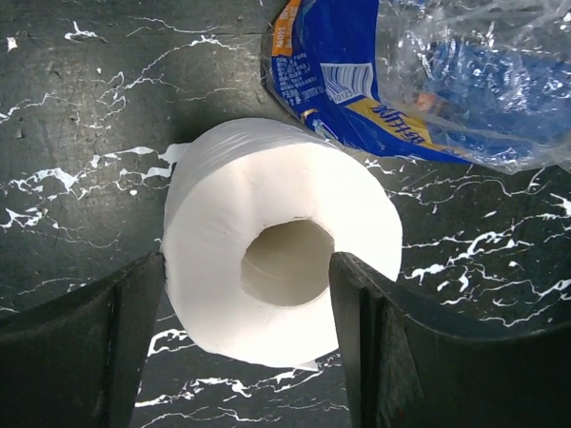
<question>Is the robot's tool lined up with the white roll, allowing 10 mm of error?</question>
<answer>no</answer>
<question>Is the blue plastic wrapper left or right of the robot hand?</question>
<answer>right</answer>
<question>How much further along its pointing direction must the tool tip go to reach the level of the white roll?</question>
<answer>14 mm</answer>
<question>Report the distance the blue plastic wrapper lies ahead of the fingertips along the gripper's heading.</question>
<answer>32 mm</answer>
